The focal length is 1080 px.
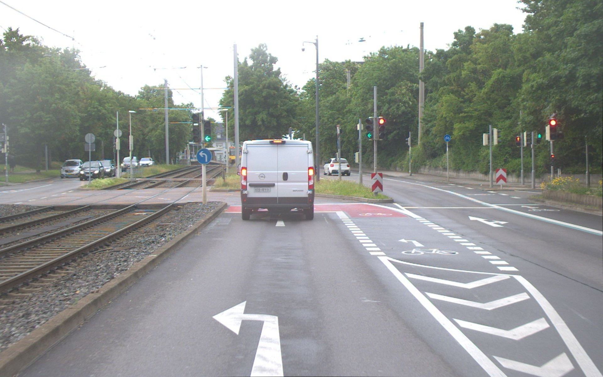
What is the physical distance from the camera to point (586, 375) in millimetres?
7936

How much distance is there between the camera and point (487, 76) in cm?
7241

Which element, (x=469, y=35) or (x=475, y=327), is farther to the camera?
(x=469, y=35)

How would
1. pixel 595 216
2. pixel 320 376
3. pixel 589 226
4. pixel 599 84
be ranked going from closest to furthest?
pixel 320 376 < pixel 589 226 < pixel 595 216 < pixel 599 84

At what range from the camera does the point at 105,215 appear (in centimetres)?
3630

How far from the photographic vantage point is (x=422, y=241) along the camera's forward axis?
21430 mm

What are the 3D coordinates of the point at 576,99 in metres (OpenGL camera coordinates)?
(9.77, 3.00, -37.99)

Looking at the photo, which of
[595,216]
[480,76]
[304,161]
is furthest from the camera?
[480,76]

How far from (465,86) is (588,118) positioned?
2680 centimetres

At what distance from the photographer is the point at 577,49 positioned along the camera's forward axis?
37968 mm

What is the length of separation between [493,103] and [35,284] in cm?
5577

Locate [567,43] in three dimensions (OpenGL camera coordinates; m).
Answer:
(10.75, 5.63, -43.22)

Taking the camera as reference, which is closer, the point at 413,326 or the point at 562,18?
the point at 413,326

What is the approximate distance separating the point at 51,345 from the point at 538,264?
32.5 feet

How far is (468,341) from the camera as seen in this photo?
9561mm

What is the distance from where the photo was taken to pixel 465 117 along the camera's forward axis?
227ft

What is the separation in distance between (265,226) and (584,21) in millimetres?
18753

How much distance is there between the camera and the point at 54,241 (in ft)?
80.2

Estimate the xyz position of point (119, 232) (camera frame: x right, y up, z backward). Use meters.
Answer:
(-4.69, -1.25, -28.03)

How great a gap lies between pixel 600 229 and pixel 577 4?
20618 mm

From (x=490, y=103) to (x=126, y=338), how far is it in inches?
2470

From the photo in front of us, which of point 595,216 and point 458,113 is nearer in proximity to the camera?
point 595,216

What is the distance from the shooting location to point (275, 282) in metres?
14.3
